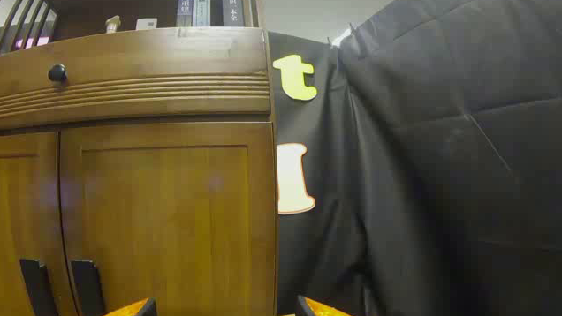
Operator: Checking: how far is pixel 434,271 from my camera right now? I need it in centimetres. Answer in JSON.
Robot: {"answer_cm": 81.7}
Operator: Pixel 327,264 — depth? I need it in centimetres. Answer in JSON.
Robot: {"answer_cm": 126.5}
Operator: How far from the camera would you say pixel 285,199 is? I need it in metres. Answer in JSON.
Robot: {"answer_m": 1.333}
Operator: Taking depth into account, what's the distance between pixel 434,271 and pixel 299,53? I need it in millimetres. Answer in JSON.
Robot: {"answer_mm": 1331}
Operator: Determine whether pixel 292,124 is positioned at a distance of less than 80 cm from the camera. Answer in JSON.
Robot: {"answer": false}
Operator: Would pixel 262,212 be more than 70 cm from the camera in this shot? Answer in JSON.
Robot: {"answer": false}
